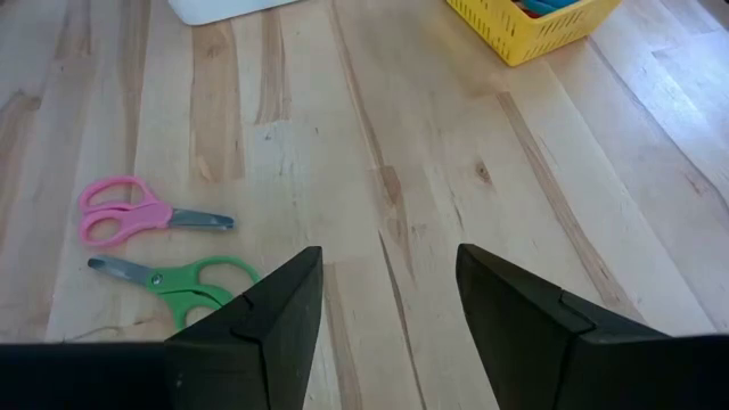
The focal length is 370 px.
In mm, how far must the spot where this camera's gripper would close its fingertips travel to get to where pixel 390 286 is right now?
131

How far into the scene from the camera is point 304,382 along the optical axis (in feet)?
0.28

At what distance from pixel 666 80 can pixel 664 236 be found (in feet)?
0.48

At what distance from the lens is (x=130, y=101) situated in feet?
1.06

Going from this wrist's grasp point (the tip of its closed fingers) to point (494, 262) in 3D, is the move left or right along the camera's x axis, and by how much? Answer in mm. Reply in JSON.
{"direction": "right", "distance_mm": 23}

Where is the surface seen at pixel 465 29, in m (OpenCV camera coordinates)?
(0.095, -0.161, 0.343)

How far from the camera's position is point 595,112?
0.953 feet

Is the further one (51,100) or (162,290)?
(51,100)

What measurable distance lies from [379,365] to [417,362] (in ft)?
0.07

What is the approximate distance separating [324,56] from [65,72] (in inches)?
9.61

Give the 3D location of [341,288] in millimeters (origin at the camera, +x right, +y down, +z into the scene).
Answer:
(-14, 55, 236)

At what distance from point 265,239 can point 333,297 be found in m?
0.06

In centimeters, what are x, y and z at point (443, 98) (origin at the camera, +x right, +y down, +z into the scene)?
(6.7, -8.5, 30.5)

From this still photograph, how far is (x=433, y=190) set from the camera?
26.6 centimetres

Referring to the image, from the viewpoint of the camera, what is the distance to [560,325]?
65mm

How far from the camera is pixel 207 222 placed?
0.26m

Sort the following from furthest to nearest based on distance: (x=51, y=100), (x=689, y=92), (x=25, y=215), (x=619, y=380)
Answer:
1. (x=51, y=100)
2. (x=689, y=92)
3. (x=25, y=215)
4. (x=619, y=380)

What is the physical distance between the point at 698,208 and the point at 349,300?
0.795 feet

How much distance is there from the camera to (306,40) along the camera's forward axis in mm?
347

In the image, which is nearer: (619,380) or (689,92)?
(619,380)

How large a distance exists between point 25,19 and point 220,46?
223 millimetres

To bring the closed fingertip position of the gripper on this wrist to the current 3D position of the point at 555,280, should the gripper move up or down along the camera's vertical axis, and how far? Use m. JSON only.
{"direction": "down", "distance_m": 0.031}

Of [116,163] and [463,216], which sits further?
[116,163]

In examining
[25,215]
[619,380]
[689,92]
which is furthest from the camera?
[689,92]

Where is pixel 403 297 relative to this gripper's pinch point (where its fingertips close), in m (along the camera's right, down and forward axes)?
(0.015, 0.041, 0.122)

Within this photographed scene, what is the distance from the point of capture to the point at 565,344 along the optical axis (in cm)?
6.4

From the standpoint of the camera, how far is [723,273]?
0.23 meters
